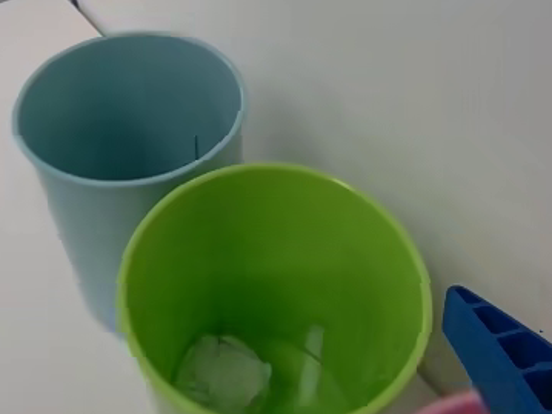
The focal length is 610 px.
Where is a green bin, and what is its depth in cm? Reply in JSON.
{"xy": [272, 260], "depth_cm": 44.5}
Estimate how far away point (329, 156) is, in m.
0.513
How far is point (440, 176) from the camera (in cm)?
41.0
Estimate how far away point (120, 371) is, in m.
0.515
